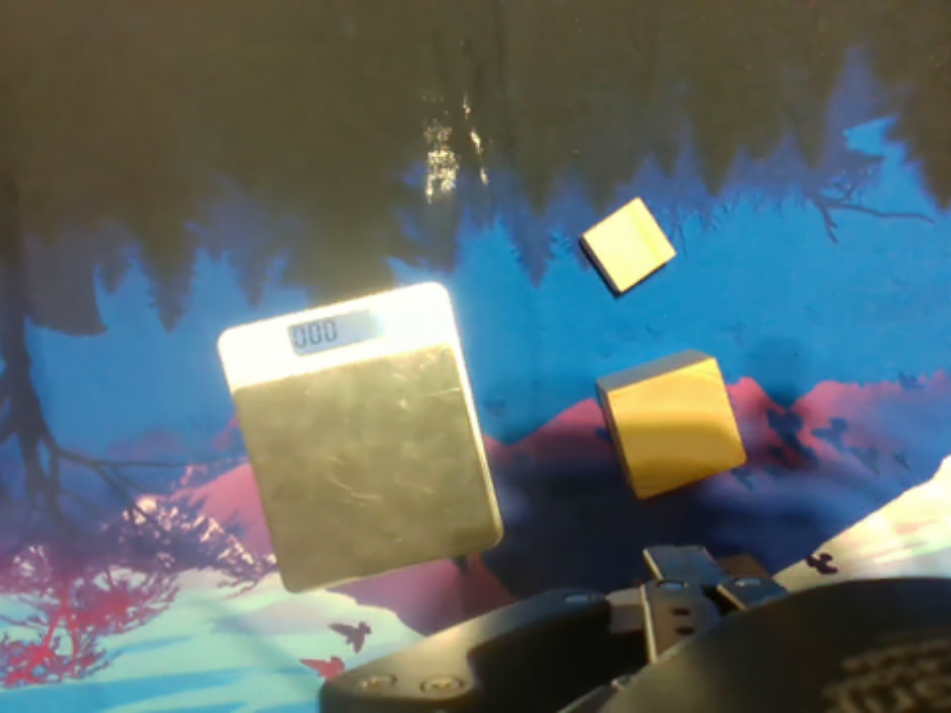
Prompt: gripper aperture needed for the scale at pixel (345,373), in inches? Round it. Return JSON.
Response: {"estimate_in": 4}

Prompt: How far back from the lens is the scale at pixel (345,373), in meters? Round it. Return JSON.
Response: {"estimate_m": 0.41}

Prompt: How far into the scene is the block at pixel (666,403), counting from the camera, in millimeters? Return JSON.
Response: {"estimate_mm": 376}

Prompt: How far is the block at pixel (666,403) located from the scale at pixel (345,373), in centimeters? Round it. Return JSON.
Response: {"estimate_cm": 14}

